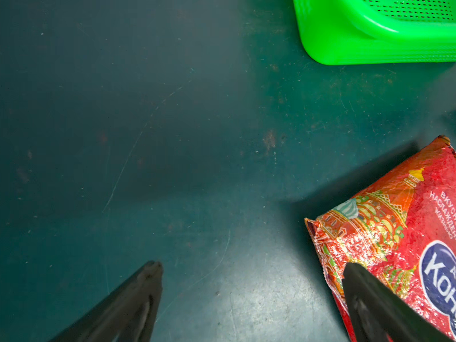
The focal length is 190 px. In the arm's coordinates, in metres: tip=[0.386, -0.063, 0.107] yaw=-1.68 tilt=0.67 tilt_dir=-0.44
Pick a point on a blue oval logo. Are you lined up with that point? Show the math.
Blue oval logo: at (452, 297)
Where the gripper would land if lowered vertically: (229, 237)
Gap right in the picture ~ 0.217 m
Gap up in the picture ~ -0.058 m
Picture right, in the arm's axes = (cos(yaw), sin(yaw)) = (cos(-1.68), sin(-1.68)) = (-0.109, -0.994)
Picture up, in the arm's axes = (-sin(yaw), cos(yaw)) = (0.994, -0.109)
Move = gap right * picture right + gap up * picture up = 0.217 * (-0.109, -0.994) + (-0.058) * (0.994, -0.109) = (-0.081, -0.209) m
New position = tip + move = (0.386, -0.063) + (-0.081, -0.209) = (0.305, -0.272) m
Distance to move = sqrt((-0.081)**2 + (-0.209)**2) = 0.224 m
Lined up (within 0.02 m)? 0.224 >= 0.02, so no
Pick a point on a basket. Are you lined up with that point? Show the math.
Basket: at (350, 31)
Where the gripper would land if lowered vertically: (229, 237)
Gap right in the picture ~ 0.100 m
Gap up in the picture ~ 0.176 m
Picture right, in the arm's axes = (cos(yaw), sin(yaw)) = (cos(-1.68), sin(-1.68)) = (-0.109, -0.994)
Picture up, in the arm's axes = (-sin(yaw), cos(yaw)) = (0.994, -0.109)
Move = gap right * picture right + gap up * picture up = 0.100 * (-0.109, -0.994) + 0.176 * (0.994, -0.109) = (0.164, -0.119) m
New position = tip + move = (0.386, -0.063) + (0.164, -0.119) = (0.550, -0.182) m
Distance to move = sqrt(0.164**2 + (-0.119)**2) = 0.203 m
Lined up (within 0.02 m)? 0.203 >= 0.02, so no
